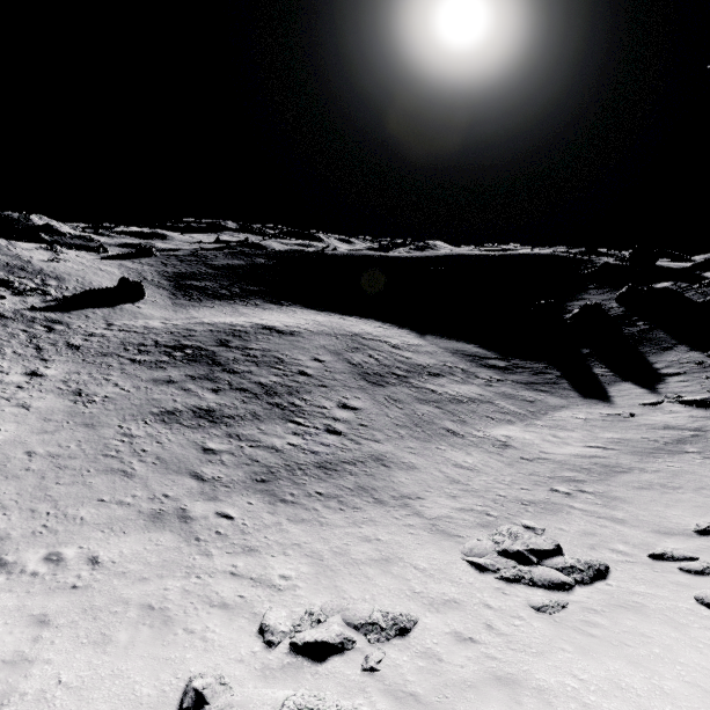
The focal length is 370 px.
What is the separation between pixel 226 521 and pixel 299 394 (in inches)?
458

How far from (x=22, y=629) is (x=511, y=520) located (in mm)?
13575

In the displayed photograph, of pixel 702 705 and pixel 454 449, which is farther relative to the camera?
pixel 454 449

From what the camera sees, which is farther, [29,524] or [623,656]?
[29,524]

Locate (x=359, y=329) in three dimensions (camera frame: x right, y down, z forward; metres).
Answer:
(0.47, -2.76, 40.55)

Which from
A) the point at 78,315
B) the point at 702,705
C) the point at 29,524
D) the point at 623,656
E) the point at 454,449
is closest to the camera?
the point at 702,705

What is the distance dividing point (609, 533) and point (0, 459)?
73.4 ft

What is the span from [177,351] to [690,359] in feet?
125

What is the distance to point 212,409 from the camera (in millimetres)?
20945

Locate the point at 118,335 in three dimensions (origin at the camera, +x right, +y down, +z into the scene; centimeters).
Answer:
(-2067, -170, 3205)

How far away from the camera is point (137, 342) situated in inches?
1200

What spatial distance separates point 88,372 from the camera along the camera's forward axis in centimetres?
2404

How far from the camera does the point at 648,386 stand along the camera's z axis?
25.1m

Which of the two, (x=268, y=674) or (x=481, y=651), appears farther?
(x=481, y=651)

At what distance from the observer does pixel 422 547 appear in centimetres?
1154

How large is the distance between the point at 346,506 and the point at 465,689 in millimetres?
7501

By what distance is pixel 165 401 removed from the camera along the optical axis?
2127cm

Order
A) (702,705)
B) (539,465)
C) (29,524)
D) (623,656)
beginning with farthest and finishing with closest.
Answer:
(539,465), (29,524), (623,656), (702,705)

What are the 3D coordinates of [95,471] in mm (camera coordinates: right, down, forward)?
(-10212, 4608, 14467)

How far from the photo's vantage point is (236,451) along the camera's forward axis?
17154mm

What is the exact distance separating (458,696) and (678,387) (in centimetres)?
2569

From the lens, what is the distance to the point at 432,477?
1644 centimetres

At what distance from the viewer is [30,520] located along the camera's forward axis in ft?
37.8
